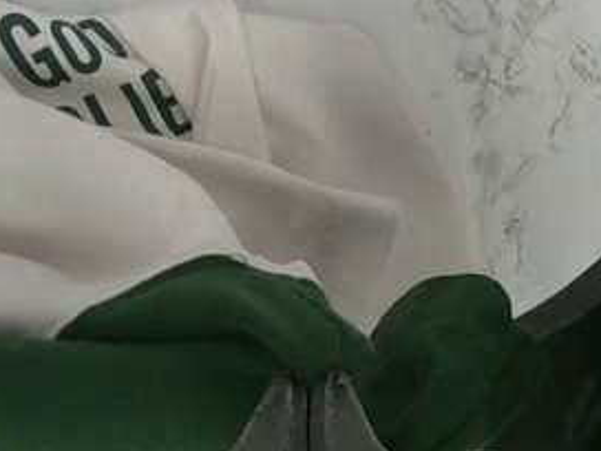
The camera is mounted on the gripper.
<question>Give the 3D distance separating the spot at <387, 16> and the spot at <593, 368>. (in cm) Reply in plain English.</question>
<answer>That's roughly 20.2 cm.</answer>
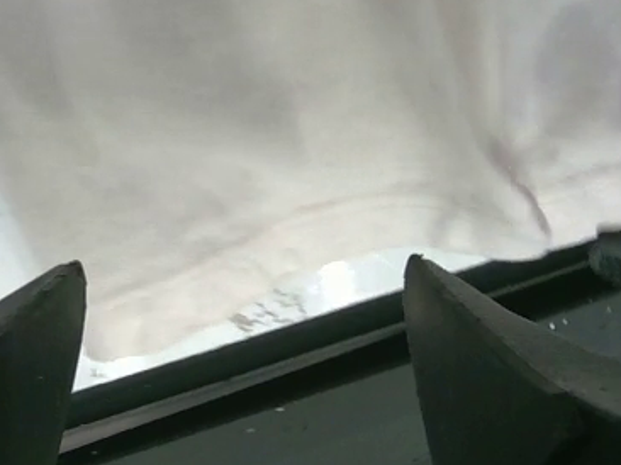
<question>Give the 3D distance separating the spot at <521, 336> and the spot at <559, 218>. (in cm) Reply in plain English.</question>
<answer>That's roughly 16.1 cm.</answer>
